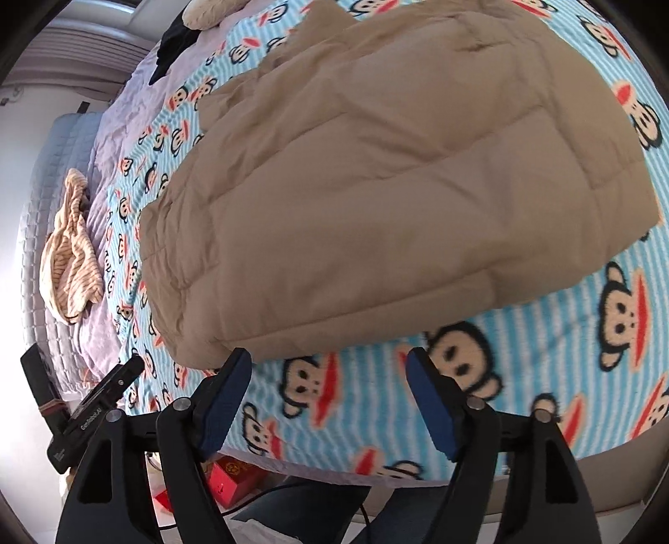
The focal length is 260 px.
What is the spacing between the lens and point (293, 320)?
17.3cm

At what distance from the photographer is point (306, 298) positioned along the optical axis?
16.1 cm

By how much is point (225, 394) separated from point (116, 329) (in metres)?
0.805

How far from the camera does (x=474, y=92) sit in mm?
97

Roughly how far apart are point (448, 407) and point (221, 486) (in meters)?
1.320

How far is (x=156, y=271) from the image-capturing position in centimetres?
28.9

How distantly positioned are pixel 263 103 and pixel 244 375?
20.3 centimetres

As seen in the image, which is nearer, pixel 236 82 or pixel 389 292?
pixel 389 292

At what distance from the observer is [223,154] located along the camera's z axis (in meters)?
0.188

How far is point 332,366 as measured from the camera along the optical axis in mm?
217

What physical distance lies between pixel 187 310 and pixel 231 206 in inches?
5.78

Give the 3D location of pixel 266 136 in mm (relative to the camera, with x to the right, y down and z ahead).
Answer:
(-47, -115, 171)

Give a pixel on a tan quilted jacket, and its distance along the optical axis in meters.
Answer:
(376, 184), 0.135 meters

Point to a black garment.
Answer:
(175, 42)

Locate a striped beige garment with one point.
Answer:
(70, 255)

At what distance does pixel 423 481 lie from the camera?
0.525 feet

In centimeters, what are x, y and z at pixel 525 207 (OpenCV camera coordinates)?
(9.7, -3.8, 9.4)

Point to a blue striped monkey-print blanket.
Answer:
[543,368]

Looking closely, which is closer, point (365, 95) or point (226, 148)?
point (365, 95)

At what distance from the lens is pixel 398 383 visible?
0.602 feet

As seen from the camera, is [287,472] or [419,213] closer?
[419,213]
